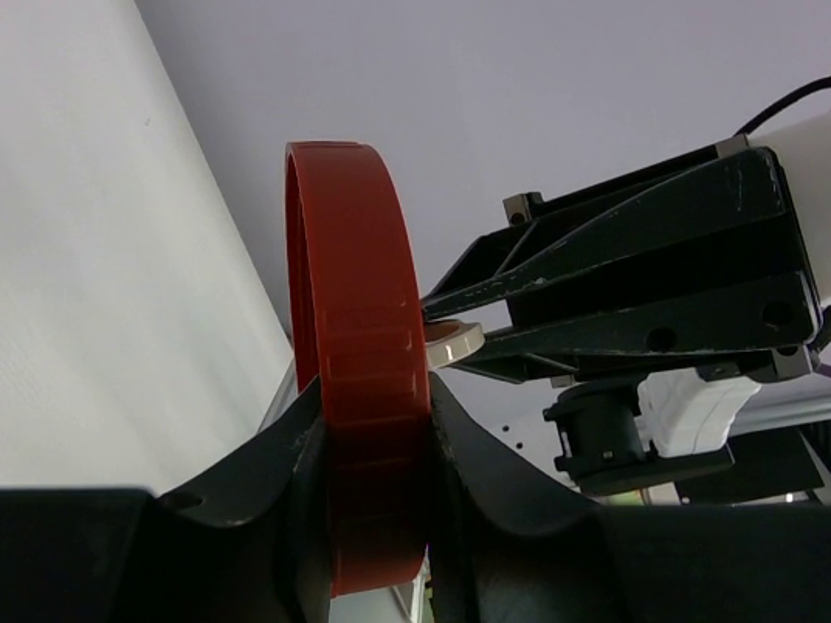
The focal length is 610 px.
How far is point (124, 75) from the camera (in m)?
0.628
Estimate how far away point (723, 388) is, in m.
0.408
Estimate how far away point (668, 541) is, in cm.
3.2
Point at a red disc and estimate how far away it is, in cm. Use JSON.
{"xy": [352, 276], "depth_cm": 11.6}
